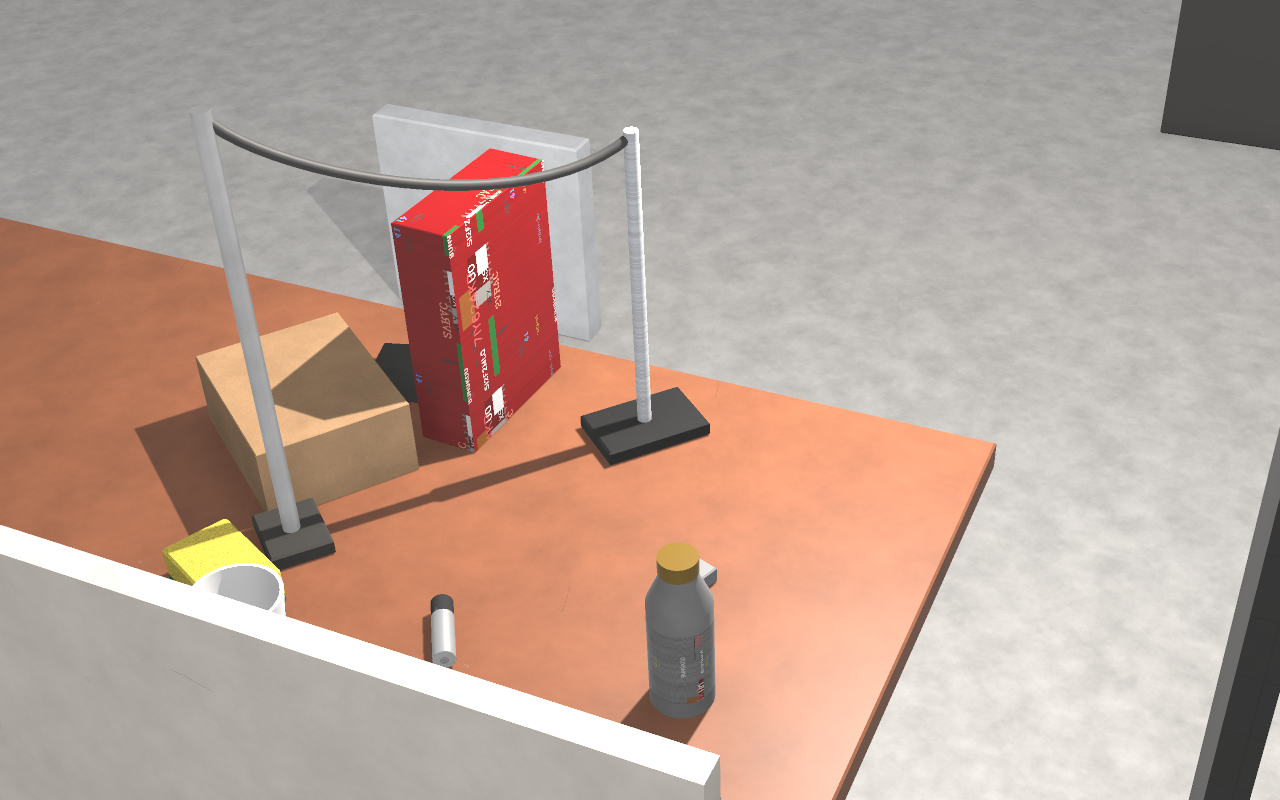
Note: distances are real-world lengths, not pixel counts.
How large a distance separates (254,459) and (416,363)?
168mm

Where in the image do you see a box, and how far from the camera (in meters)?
(478,300), 1.365 meters

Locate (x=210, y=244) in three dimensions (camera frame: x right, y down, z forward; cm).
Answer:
(-94.7, -34.3, 346.5)

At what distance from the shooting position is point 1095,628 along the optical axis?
2386mm

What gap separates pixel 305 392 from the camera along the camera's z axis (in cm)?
138.8

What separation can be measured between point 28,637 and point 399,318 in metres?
0.724

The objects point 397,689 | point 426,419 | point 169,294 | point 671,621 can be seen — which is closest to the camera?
point 397,689

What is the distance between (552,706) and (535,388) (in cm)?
73.1

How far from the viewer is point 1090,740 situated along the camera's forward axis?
2.207 metres

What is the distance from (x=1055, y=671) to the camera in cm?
231.7

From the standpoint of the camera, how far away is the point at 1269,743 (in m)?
2.189

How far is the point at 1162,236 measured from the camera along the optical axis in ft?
10.913

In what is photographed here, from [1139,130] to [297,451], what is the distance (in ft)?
9.508

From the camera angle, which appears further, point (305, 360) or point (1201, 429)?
point (1201, 429)

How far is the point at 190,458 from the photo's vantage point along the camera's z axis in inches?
56.61

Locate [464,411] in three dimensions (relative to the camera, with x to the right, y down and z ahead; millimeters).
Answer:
(-157, 10, 1402)

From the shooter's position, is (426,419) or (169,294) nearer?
(426,419)

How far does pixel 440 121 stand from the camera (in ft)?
9.712
